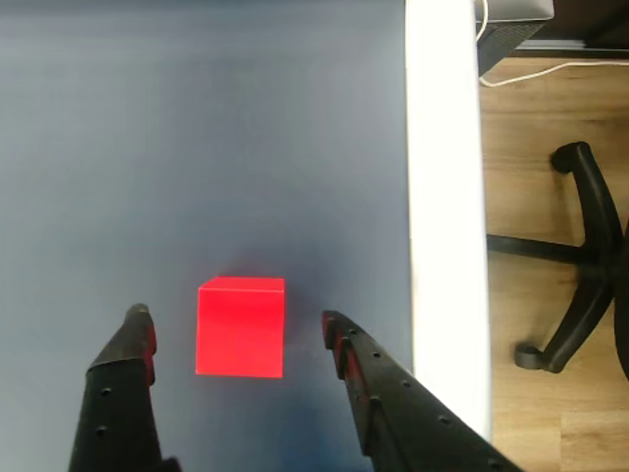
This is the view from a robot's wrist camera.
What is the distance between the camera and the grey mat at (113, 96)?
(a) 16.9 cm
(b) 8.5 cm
a

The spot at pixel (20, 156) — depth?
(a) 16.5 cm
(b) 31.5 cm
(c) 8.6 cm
a

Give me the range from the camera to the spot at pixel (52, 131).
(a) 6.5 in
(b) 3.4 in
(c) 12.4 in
a

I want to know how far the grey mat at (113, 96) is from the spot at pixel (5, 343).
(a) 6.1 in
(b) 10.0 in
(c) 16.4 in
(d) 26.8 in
a

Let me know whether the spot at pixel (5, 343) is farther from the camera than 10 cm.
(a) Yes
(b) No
a

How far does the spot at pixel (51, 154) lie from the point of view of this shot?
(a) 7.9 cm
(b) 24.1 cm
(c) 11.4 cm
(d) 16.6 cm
d

